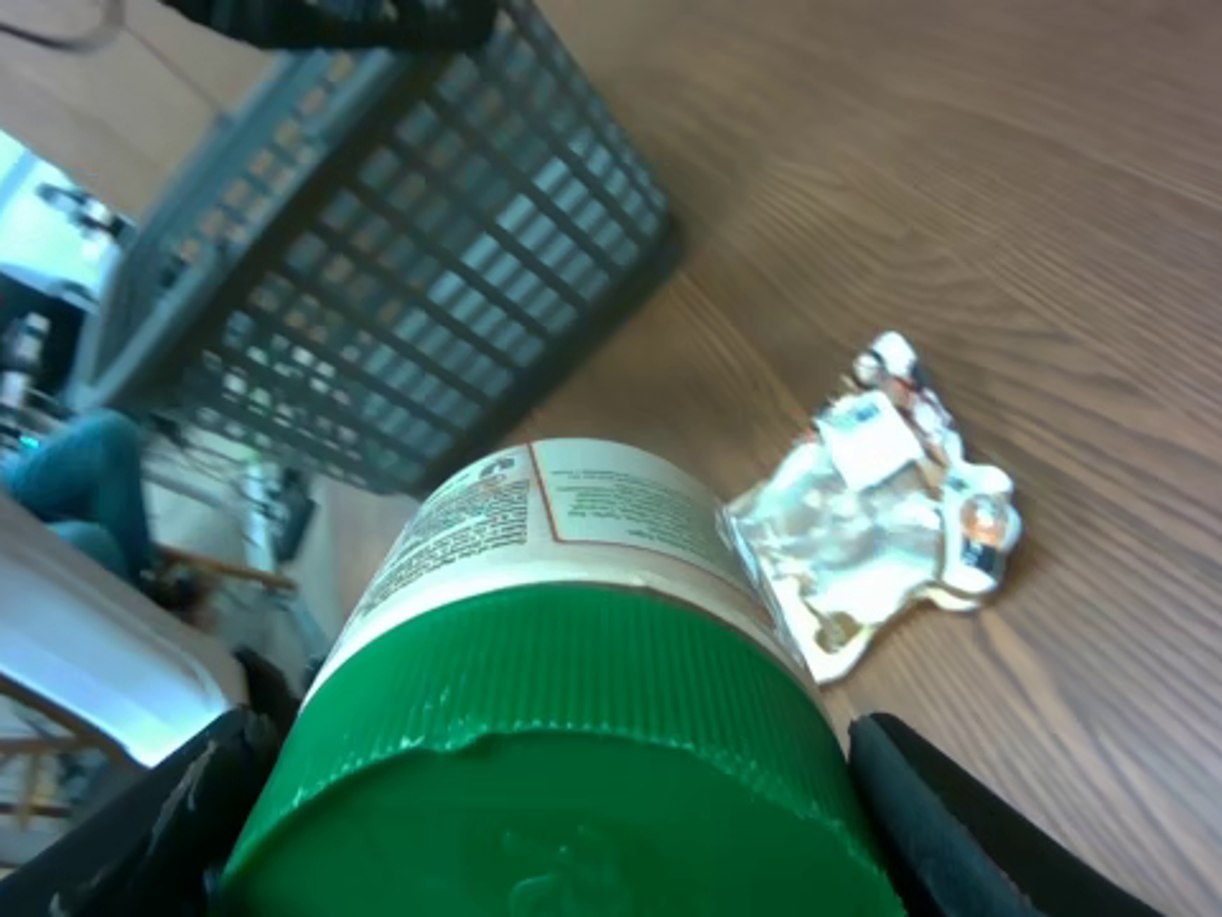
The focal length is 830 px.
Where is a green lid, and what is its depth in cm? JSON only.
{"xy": [563, 755], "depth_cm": 7.1}
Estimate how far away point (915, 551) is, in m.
0.402
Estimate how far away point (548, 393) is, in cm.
68.9
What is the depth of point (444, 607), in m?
0.090
